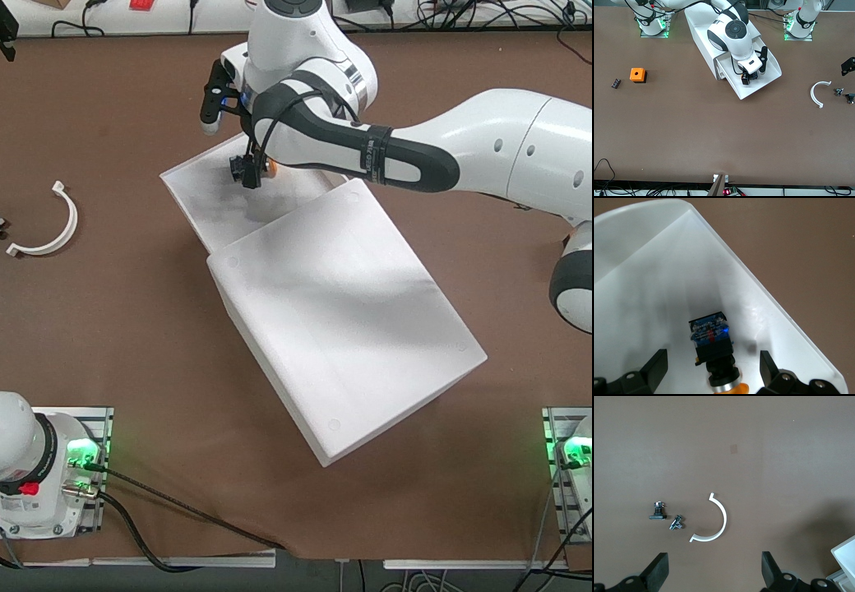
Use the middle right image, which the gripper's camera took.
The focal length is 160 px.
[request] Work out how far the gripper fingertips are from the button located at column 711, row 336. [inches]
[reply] about 1.1 in
